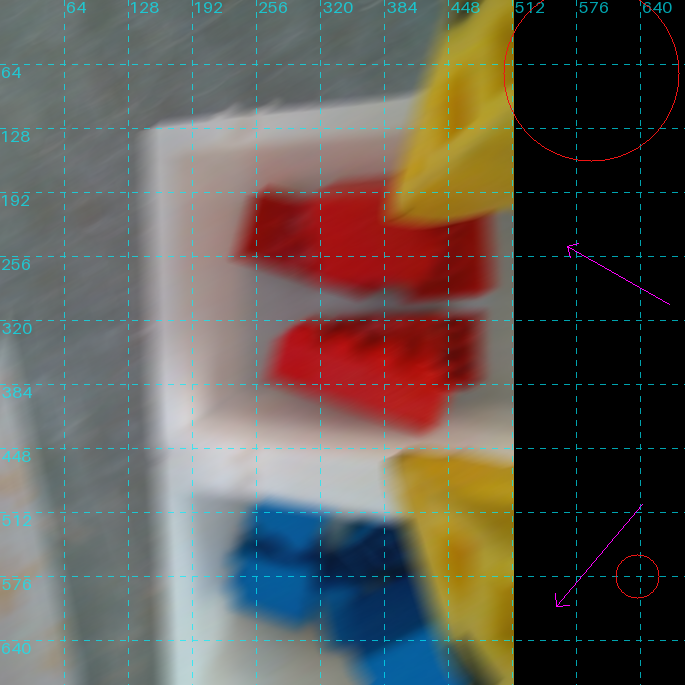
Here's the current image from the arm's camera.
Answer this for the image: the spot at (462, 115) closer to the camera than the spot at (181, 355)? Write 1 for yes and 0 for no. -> 1
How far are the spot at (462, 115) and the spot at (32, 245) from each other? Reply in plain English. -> Roughly 259 mm in a straight line.
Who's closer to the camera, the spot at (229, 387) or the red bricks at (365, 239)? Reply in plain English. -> The red bricks at (365, 239) is the nearer one.
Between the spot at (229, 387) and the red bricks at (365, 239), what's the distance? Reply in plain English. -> Approximately 94 mm.
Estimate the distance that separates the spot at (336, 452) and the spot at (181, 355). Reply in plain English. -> ~64 mm
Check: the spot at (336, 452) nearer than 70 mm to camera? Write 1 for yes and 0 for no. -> 0
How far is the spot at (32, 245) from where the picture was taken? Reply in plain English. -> Approximately 262 mm.
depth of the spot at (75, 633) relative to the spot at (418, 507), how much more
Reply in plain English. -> About 221 mm.
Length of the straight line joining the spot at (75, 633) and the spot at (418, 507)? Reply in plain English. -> roughly 326 mm
